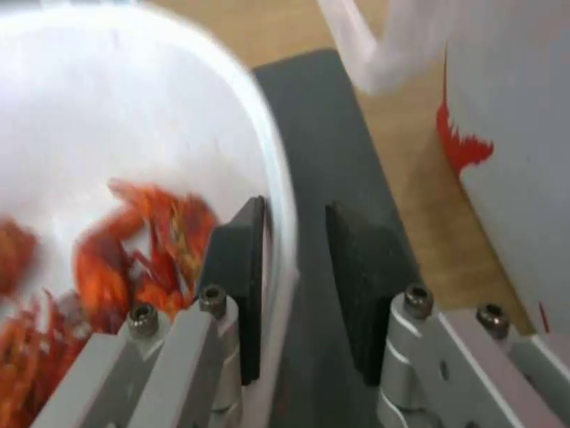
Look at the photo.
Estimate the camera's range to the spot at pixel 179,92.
The spot at pixel 179,92 sits about 184 millimeters away.
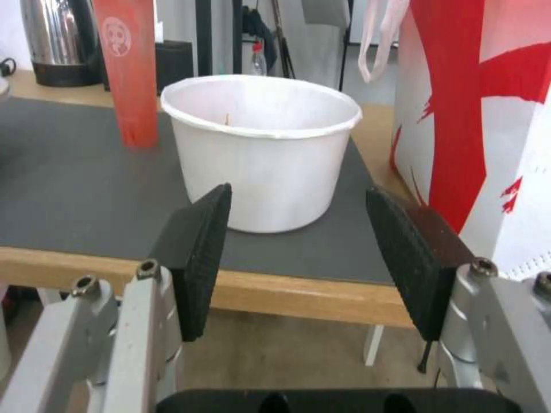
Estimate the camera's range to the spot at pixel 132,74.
The spot at pixel 132,74 sits about 402 millimeters away.
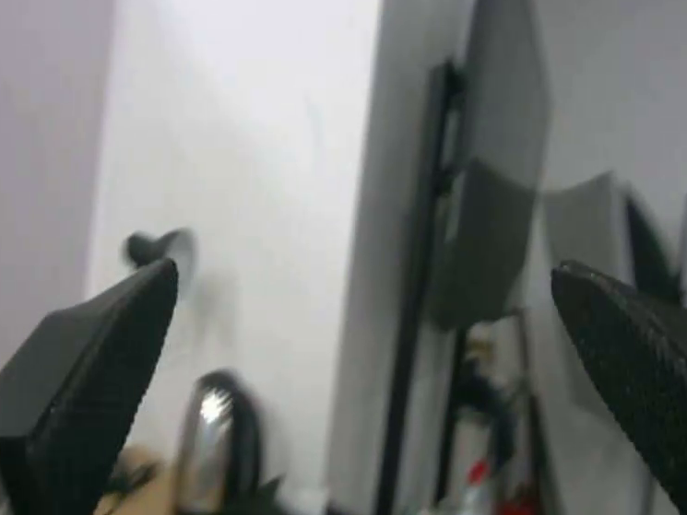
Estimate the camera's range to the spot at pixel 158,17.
The spot at pixel 158,17 sits about 1134 millimeters away.
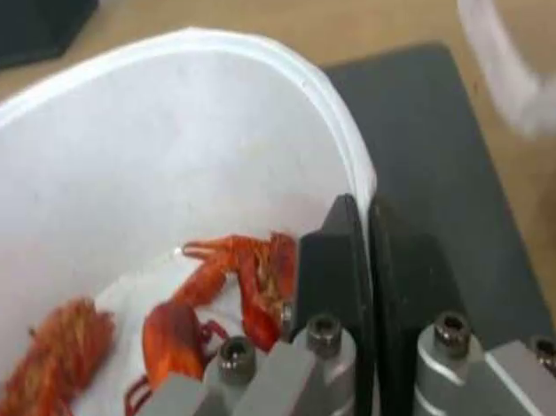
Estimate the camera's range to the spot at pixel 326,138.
The spot at pixel 326,138 sits about 168 millimeters away.
